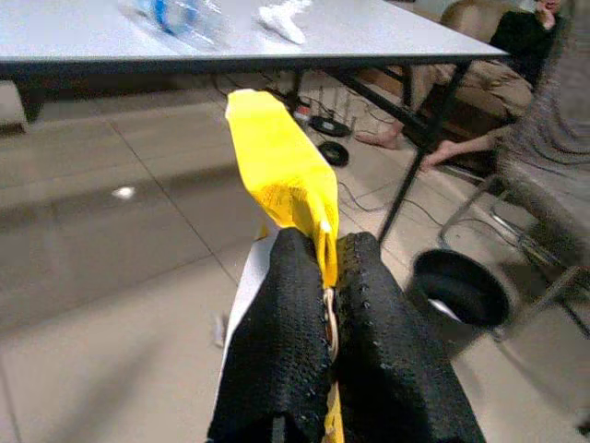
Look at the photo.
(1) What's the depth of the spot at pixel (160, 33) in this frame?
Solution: 44.0 centimeters
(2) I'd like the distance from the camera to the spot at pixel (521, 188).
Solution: 104.2 centimeters
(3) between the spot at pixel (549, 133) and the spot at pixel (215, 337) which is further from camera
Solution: the spot at pixel (549, 133)
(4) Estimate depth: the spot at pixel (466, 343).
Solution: 86.2 centimeters
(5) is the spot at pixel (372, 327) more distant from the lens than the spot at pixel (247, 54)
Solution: no
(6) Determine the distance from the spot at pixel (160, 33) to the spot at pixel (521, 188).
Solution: 100.5 centimeters
